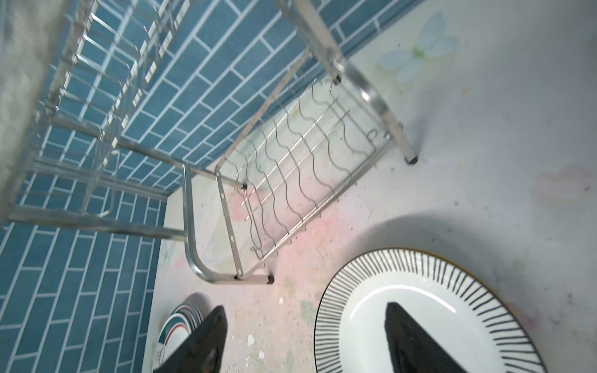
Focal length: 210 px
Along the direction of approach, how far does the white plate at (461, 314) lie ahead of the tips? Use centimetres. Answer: 7.4 cm
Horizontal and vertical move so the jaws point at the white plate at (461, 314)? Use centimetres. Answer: right: 15.6 cm and down: 10.4 cm
